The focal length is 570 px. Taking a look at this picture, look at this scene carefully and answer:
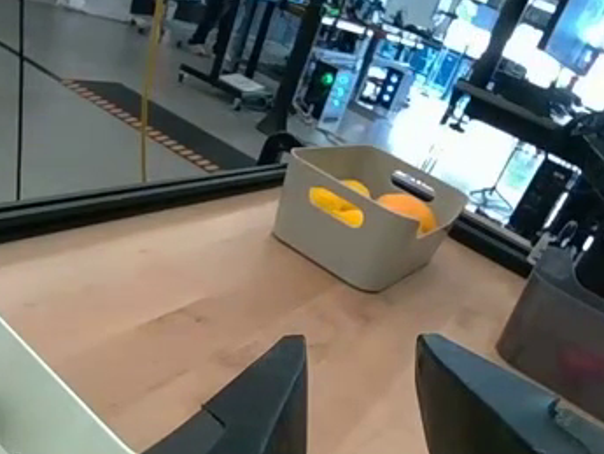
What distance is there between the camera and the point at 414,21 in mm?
4215

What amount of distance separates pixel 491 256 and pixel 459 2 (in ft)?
12.379

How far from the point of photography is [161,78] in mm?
4346

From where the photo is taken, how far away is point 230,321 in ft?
1.294

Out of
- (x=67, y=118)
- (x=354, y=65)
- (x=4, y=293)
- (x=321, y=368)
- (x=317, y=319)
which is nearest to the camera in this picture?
(x=4, y=293)

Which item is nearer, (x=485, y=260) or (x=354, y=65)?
(x=485, y=260)

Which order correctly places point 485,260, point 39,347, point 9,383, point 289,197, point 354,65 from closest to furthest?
point 9,383 < point 39,347 < point 289,197 < point 485,260 < point 354,65

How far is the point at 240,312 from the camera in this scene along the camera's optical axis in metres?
0.408

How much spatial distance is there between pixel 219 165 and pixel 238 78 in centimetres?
172.4

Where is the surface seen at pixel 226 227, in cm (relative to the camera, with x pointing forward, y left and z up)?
(52.8, 6.9, -0.1)

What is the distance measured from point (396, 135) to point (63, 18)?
2.989 meters

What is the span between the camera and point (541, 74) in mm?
1318

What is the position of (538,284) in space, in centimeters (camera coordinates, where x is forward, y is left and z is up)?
(45.8, -19.3, -4.7)

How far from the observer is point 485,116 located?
4.343ft

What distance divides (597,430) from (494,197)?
163.00 inches

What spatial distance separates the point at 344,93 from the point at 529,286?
4150 millimetres

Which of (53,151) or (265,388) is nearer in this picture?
(265,388)

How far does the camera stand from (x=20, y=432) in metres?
0.230

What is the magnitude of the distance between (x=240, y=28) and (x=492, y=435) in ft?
15.757

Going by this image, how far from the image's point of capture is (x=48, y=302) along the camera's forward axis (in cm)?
34.1

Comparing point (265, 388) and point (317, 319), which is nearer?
point (265, 388)

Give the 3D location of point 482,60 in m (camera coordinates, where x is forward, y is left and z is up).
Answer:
(1.300, -0.406, 0.372)

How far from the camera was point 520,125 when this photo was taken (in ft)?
4.153
